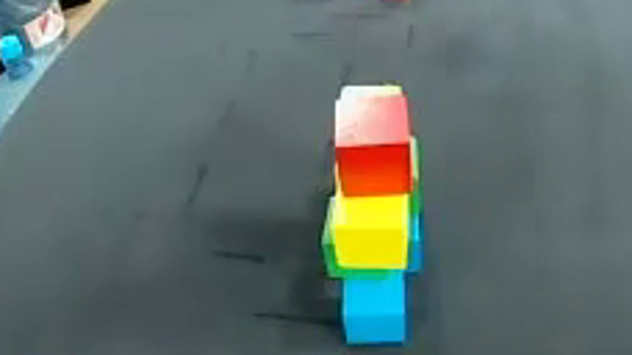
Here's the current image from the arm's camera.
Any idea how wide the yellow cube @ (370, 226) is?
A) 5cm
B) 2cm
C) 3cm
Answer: C
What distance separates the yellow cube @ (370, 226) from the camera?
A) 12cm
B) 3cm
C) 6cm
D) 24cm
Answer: D
